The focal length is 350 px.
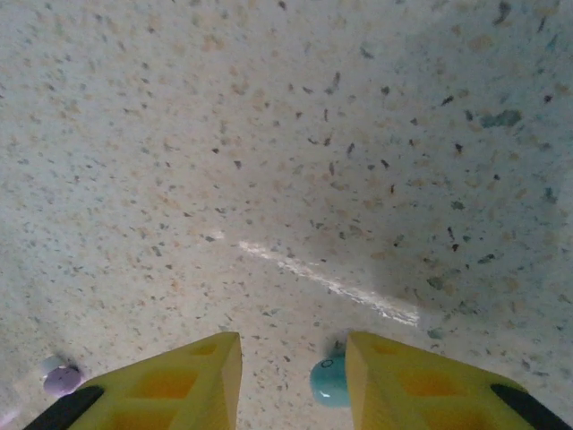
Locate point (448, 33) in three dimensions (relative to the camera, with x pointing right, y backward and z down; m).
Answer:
(0.034, -0.073, -0.039)

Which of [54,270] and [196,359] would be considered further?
[54,270]

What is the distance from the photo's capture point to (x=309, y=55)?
3.41 inches

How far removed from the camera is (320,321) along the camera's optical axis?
0.117 meters

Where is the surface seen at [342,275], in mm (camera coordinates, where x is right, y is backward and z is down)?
(17, -106, 17)

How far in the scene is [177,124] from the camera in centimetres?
11.1

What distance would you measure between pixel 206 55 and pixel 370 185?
58mm

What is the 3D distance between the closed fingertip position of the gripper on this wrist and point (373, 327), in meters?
0.030

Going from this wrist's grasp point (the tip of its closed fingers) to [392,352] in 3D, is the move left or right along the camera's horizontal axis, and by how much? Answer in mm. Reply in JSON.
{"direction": "right", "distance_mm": 21}

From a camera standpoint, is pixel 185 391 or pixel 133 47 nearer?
pixel 185 391

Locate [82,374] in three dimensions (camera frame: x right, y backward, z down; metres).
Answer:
(-0.121, -0.204, 0.091)

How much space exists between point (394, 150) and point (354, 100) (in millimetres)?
16

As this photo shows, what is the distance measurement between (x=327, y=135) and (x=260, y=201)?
30 millimetres

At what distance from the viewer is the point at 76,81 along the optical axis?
0.397 ft

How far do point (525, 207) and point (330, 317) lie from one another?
0.209ft

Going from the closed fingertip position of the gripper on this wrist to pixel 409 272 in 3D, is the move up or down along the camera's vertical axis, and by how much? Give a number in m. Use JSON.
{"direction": "up", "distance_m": 0.020}

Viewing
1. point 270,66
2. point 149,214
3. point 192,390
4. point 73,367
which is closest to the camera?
point 192,390

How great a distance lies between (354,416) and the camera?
0.271 feet

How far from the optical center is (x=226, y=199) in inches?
4.48

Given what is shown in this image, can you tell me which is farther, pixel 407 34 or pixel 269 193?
pixel 269 193

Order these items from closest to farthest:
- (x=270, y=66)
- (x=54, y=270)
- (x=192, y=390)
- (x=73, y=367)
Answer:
(x=192, y=390) → (x=270, y=66) → (x=54, y=270) → (x=73, y=367)

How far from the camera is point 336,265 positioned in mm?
106

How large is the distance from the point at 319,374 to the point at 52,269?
14.4cm

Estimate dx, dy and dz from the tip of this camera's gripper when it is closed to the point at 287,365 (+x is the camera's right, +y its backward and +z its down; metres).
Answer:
(-0.001, -0.038, 0.020)

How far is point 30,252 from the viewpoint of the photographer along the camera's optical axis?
0.177 m

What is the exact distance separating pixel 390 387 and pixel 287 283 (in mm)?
58

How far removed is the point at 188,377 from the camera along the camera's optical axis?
69 millimetres
